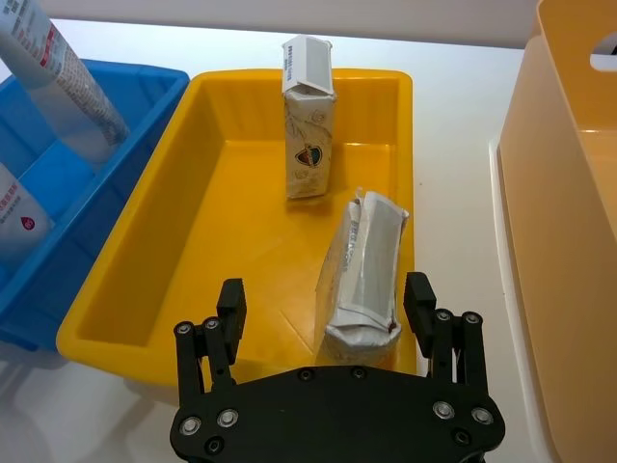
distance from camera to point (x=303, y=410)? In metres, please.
approx. 0.106 metres
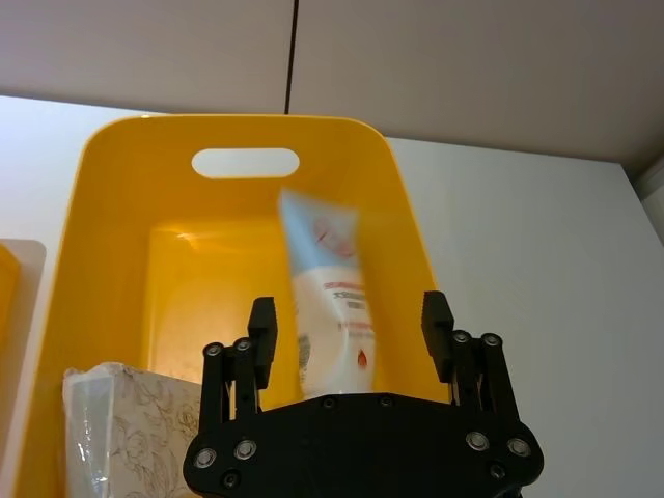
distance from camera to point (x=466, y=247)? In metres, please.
approx. 0.417 metres
